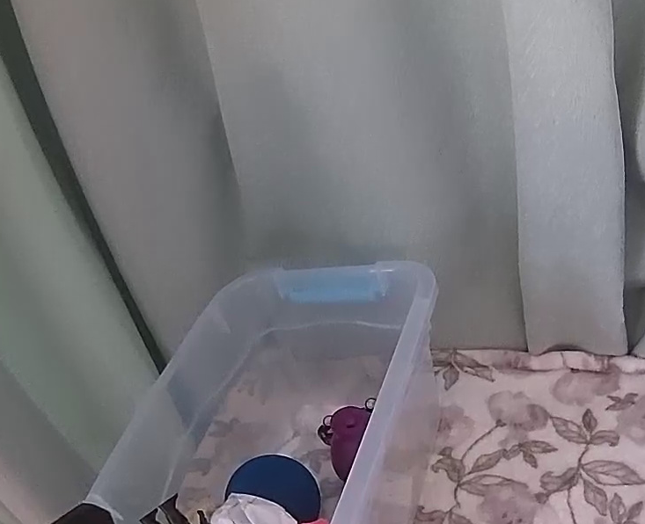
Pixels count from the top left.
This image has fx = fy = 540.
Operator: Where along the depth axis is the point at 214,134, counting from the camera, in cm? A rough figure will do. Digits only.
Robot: 48
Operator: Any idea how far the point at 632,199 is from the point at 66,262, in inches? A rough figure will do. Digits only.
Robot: 18
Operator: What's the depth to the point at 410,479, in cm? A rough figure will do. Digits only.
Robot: 39
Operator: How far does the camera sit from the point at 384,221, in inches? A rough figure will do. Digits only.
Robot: 18
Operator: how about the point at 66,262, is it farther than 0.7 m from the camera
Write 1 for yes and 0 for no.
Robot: 0
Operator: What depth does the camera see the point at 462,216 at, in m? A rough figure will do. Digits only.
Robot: 0.45
